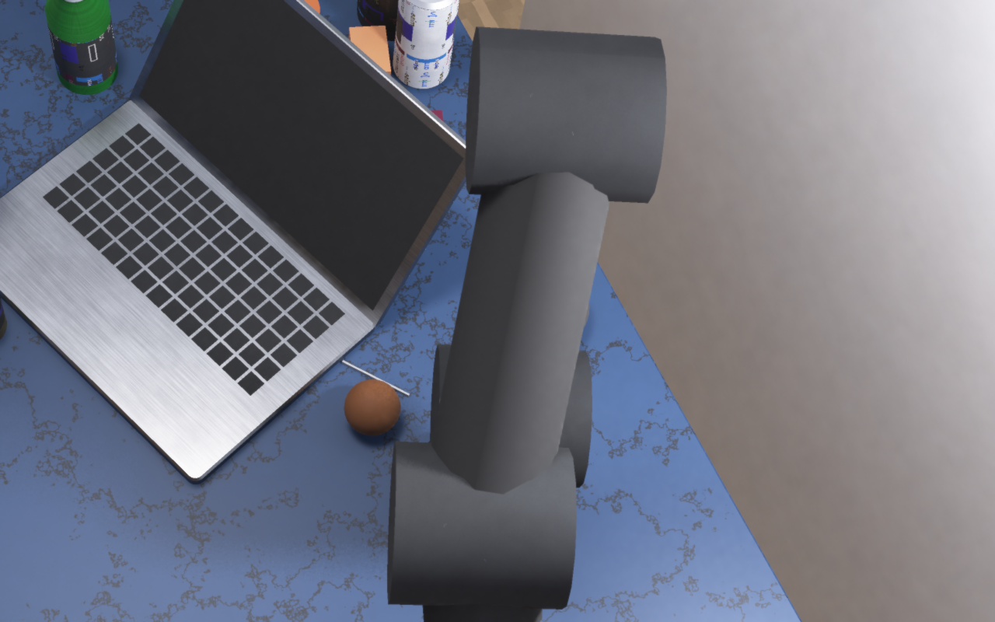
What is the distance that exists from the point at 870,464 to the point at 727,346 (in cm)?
29.2

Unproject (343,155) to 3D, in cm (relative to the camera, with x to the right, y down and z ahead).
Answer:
(-13.0, -13.2, 158.1)

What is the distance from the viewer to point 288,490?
1.55 meters

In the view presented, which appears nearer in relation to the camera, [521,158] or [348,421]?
[521,158]

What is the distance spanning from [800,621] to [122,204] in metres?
0.68

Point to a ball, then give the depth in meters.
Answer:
(372, 407), 1.545 meters

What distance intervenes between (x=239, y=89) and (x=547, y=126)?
0.59 meters

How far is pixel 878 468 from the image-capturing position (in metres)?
1.96

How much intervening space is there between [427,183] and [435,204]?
18 millimetres

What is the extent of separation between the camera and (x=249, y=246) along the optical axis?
5.368 feet

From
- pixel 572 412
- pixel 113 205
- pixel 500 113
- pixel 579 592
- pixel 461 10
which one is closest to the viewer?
pixel 500 113

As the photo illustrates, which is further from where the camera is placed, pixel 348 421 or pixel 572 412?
pixel 348 421

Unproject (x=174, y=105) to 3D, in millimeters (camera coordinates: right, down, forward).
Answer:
(-287, -183, 1664)

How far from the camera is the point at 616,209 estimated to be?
2.38 m

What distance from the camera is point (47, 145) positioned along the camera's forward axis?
167.5cm

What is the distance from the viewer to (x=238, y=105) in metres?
1.63

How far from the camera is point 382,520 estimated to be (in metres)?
1.55

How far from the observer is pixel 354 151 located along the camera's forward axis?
157.4 centimetres
